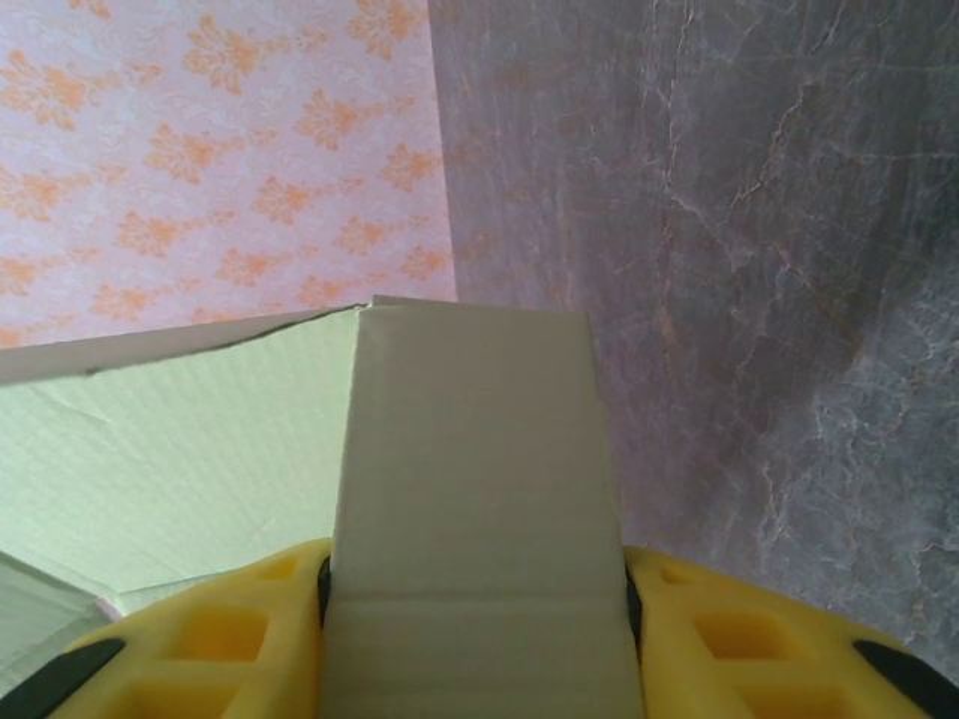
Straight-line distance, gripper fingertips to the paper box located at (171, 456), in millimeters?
78
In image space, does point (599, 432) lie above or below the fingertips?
above
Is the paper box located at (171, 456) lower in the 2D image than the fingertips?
no
